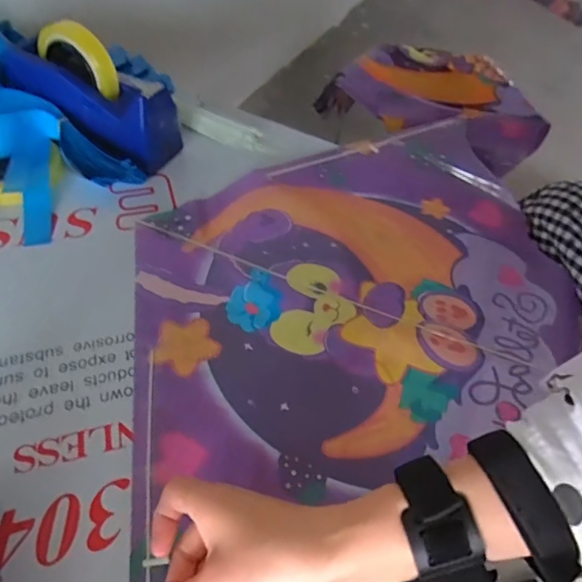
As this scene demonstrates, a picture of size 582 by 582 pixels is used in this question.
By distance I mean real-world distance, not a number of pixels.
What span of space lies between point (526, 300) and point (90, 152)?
20.27 inches

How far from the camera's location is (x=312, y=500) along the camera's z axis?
0.39 m

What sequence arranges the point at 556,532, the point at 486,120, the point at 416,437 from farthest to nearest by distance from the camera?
1. the point at 486,120
2. the point at 416,437
3. the point at 556,532

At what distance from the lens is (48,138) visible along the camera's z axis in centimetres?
60.8

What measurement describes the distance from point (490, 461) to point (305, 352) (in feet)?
0.75

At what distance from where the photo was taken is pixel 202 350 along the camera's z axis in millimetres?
464

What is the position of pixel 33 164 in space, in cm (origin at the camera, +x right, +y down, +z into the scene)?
(-29.9, -14.7, 58.6)

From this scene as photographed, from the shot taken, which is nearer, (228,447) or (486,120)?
(228,447)

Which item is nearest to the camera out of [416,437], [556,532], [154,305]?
[556,532]

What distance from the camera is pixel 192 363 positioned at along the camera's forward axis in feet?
1.49

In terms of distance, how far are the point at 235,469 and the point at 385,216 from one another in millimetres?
346

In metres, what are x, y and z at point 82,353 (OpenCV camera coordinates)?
(-0.186, 0.056, 0.454)

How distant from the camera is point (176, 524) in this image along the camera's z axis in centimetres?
32.8

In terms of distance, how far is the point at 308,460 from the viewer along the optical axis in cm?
40.8

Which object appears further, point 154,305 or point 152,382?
point 154,305

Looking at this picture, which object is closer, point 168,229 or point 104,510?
point 104,510

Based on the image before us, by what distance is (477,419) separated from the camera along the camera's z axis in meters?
0.44

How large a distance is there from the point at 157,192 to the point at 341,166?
0.779 feet

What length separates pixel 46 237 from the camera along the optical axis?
21.47 inches

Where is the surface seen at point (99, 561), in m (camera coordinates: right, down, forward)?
(-0.132, 0.186, 0.352)

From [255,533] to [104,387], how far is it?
0.22 meters

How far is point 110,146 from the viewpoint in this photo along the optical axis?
61.3cm

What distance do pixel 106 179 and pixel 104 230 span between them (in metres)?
0.07
